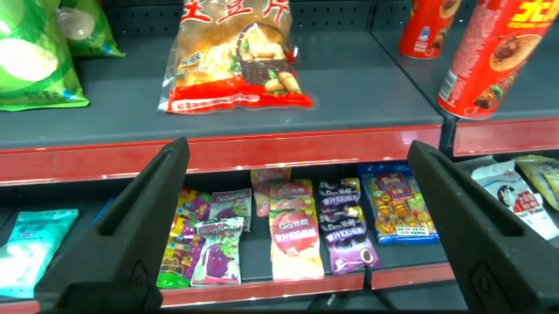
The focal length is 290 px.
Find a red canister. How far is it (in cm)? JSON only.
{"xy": [438, 22], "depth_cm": 41.6}
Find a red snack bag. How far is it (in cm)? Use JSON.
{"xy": [230, 69], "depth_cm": 33.4}
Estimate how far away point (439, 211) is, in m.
0.101
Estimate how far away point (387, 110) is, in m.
0.353
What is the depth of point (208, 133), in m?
0.319
